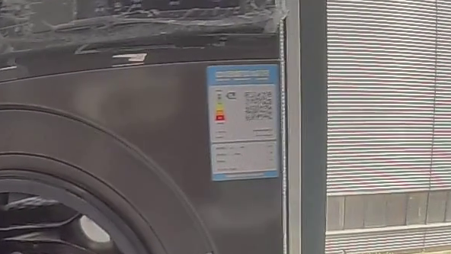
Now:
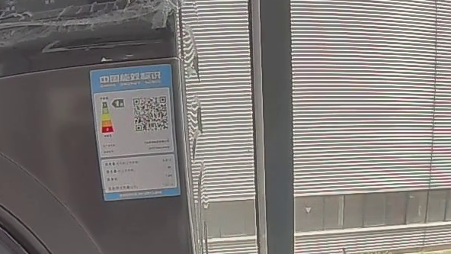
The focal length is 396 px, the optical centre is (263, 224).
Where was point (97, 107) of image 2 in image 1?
[211, 98]
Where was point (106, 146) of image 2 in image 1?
[217, 132]
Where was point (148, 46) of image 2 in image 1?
[256, 47]
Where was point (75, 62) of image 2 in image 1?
[191, 58]
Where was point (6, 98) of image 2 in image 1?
[125, 85]
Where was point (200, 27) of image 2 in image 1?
hidden
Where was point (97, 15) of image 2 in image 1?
[217, 18]
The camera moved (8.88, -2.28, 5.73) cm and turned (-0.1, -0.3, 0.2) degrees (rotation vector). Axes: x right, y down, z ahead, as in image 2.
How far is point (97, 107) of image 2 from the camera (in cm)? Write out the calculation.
Same point in image 1: (211, 98)
Lens distortion: too large to triangulate
Depth ≈ 30.2 cm
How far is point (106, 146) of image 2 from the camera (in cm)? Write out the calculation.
Same point in image 1: (217, 132)
Lens distortion: too large to triangulate
Depth ≈ 31.4 cm
